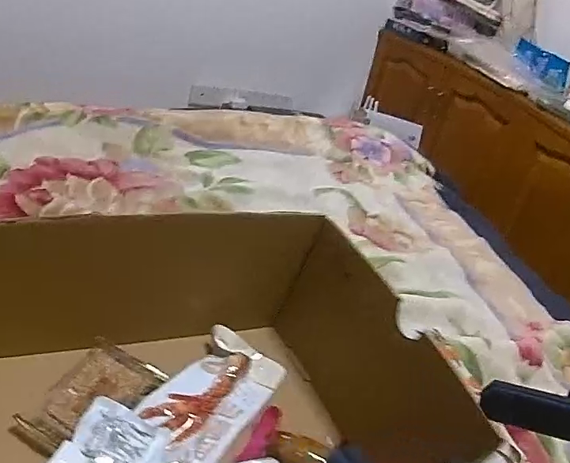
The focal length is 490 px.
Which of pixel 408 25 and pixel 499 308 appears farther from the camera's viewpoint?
pixel 408 25

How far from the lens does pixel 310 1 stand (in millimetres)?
1754

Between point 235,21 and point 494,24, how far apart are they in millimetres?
1057

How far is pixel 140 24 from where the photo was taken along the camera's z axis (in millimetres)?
1514

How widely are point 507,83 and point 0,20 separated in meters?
1.632

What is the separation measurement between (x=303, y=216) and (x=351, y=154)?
2.146 feet

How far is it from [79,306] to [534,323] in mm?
695

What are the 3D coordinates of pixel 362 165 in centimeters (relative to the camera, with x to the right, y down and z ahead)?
(16.5, -13.8, 100.3)

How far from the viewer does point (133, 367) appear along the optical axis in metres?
0.339

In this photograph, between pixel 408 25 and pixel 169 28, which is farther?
pixel 408 25

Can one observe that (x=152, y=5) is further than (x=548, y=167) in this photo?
Yes

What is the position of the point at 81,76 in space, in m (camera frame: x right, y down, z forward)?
(-0.659, -0.558, 1.511)

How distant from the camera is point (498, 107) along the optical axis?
4.908 feet

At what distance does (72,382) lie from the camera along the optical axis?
0.306 metres

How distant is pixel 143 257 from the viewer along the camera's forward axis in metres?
0.343

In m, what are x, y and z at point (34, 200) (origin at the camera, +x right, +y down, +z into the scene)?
(-0.316, -0.048, 0.565)

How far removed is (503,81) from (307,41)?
77.2 centimetres

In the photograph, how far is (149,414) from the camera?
310 mm

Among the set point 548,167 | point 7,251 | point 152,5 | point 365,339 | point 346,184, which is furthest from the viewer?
point 152,5

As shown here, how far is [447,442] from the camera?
11.51 inches

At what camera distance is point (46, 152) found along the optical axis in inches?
27.08

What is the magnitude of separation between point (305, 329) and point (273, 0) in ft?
5.191

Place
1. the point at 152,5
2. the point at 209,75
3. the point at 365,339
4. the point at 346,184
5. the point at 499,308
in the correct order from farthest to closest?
the point at 209,75 → the point at 152,5 → the point at 346,184 → the point at 499,308 → the point at 365,339
